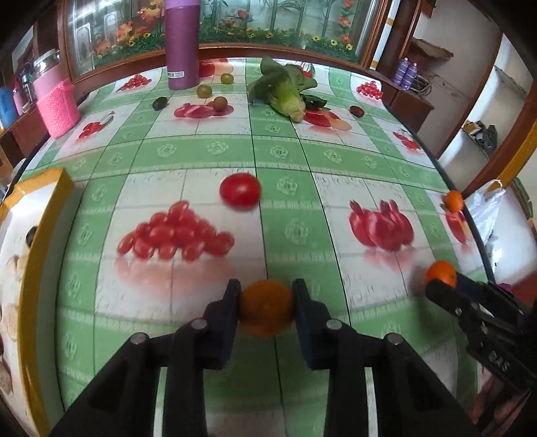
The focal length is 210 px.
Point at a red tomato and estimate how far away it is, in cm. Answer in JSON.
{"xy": [240, 192], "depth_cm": 14.9}
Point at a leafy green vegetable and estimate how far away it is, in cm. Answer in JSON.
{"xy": [285, 91], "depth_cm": 23.8}
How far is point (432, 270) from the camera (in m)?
0.129
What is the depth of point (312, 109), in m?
0.295
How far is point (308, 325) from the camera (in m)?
0.074
